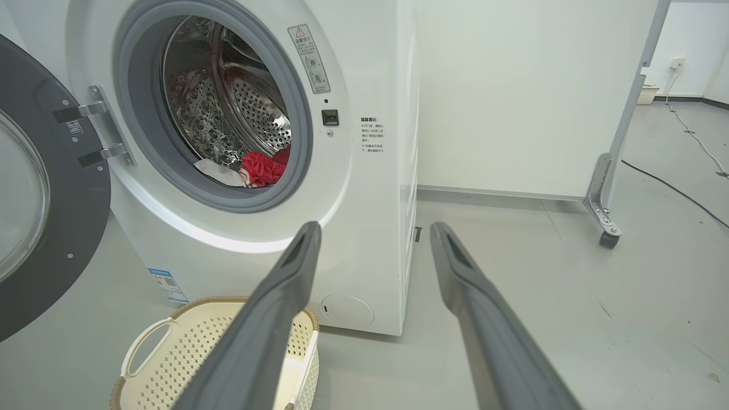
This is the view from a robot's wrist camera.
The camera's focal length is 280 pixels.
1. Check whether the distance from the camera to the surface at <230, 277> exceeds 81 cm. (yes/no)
No
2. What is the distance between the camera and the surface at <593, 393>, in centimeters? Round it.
Around 47 cm
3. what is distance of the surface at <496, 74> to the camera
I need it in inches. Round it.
Around 29 in
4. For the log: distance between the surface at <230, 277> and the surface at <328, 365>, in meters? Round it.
Around 0.26 m
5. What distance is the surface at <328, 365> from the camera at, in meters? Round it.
Around 0.55 m
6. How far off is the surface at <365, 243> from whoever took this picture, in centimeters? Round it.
Around 45 cm
